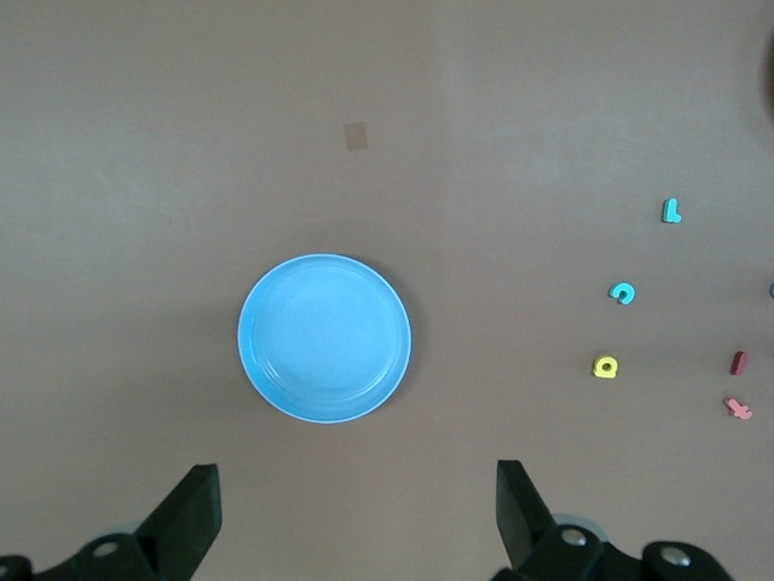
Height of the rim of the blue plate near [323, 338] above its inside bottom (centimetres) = 2
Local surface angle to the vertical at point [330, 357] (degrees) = 89
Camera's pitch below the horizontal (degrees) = 81
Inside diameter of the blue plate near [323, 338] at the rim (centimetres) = 19
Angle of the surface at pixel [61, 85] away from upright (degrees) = 90
